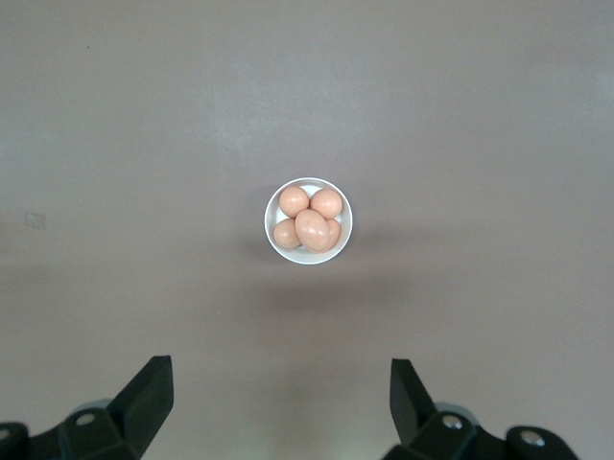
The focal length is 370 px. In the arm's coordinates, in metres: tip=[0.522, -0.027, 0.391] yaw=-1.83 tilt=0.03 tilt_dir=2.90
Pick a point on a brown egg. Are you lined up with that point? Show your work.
Brown egg: at (293, 198)
Where the gripper would land: (298, 239)
Offset right in the image ≈ -0.007 m
Offset up in the image ≈ 0.053 m
Image right, in the arm's axes = (cos(yaw), sin(yaw)) = (cos(-1.83), sin(-1.83)) = (-0.256, -0.967)
Image up, in the arm's axes = (-sin(yaw), cos(yaw)) = (0.967, -0.256)
Move = offset right * image right + offset up * image up = -0.007 * (-0.256, -0.967) + 0.053 * (0.967, -0.256) = (0.053, -0.007) m
Goal = tip + move = (0.522, -0.027) + (0.053, -0.007) = (0.575, -0.034) m
Distance to move = sqrt(0.053^2 + (-0.007)^2) = 0.053 m
Lined up (within 0.02 m)? 0.053 >= 0.02, so no
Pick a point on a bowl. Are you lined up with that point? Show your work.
Bowl: at (299, 254)
Where the gripper would land: (298, 239)
Offset right in the image ≈ 0.001 m
Offset up in the image ≈ -0.026 m
Image right, in the arm's axes = (cos(yaw), sin(yaw)) = (cos(-1.83), sin(-1.83)) = (-0.256, -0.967)
Image up, in the arm's axes = (-sin(yaw), cos(yaw)) = (0.967, -0.256)
Move = offset right * image right + offset up * image up = 0.001 * (-0.256, -0.967) + (-0.026) * (0.967, -0.256) = (-0.025, 0.006) m
Goal = tip + move = (0.522, -0.027) + (-0.025, 0.006) = (0.497, -0.021) m
Distance to move = sqrt((-0.025)^2 + 0.006^2) = 0.026 m
Lined up (within 0.02 m)? 0.026 >= 0.02, so no
